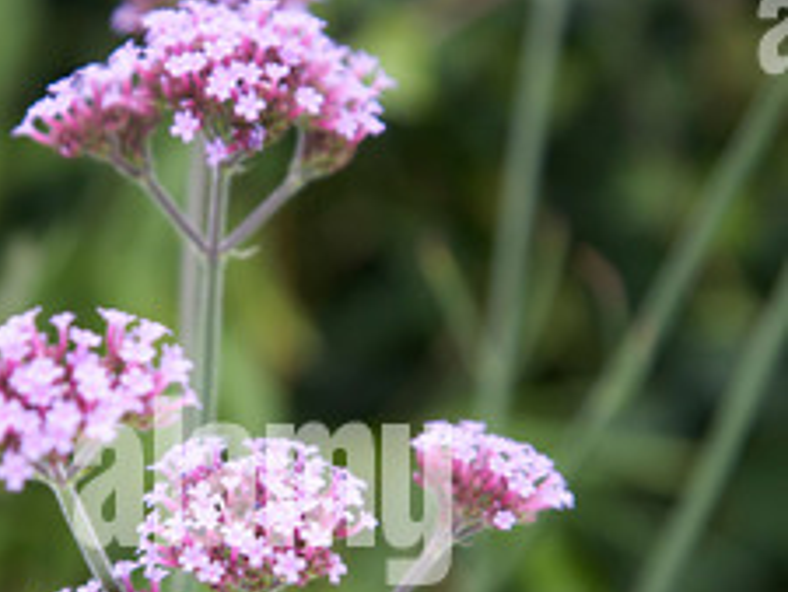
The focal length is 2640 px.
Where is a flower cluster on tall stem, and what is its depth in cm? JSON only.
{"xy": [47, 390], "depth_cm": 36.4}
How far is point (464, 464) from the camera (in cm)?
38.9
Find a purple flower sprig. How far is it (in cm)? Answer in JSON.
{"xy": [218, 89], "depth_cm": 38.2}
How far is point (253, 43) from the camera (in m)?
0.392
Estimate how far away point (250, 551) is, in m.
0.368
